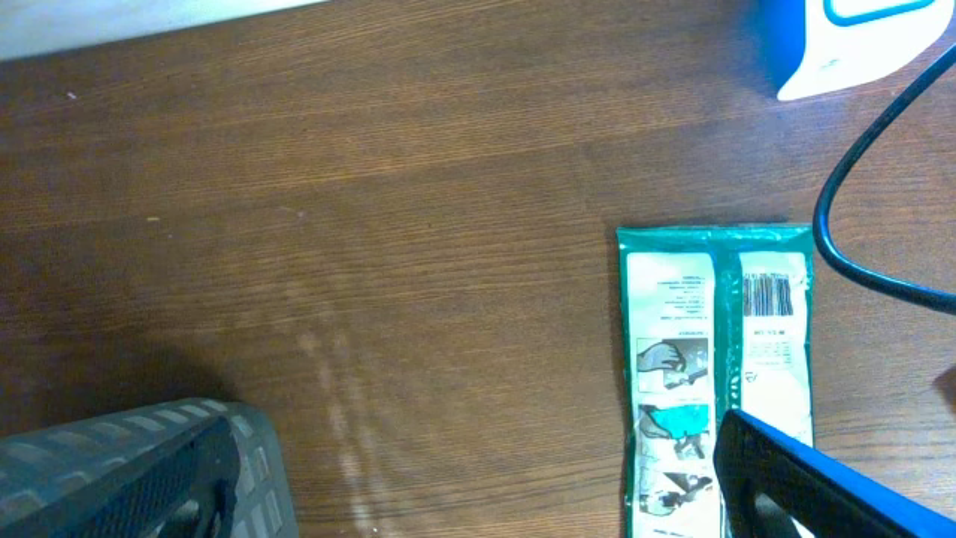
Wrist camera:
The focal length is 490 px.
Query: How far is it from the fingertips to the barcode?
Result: about 32.6 centimetres
